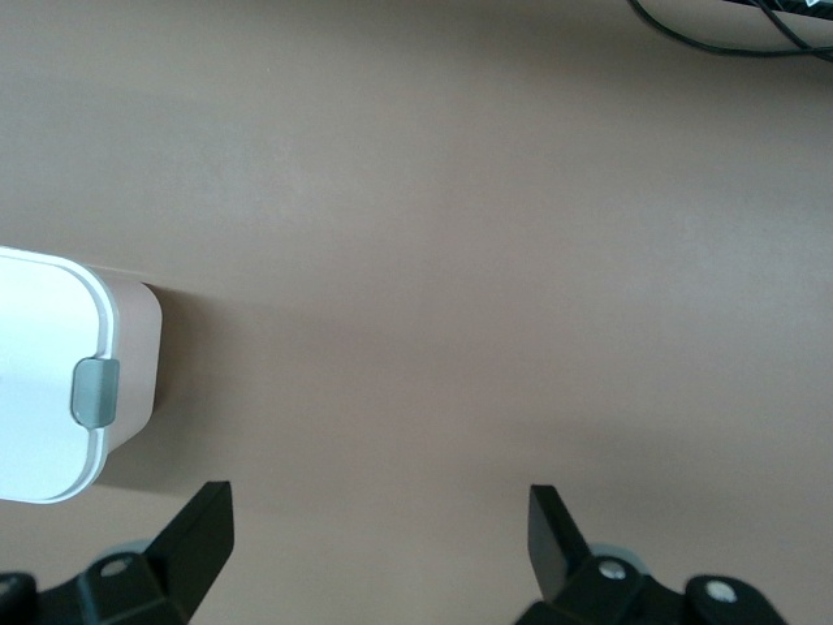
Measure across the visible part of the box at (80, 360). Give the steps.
Real size ~ 21.4 cm
Edges: (80, 266), (80, 491)
Size in the image = 491 - 266 = 225 px
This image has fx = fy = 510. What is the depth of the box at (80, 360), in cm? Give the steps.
Distance = focal length * real size / size in the image = 510 * 21.4 / 225 = 48.5 cm
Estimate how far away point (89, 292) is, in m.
0.460
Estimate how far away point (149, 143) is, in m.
0.595
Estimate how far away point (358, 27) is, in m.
0.579
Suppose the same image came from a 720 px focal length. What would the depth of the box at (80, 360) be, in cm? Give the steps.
Distance = focal length * real size / size in the image = 720 * 21.4 / 225 = 68.5 cm
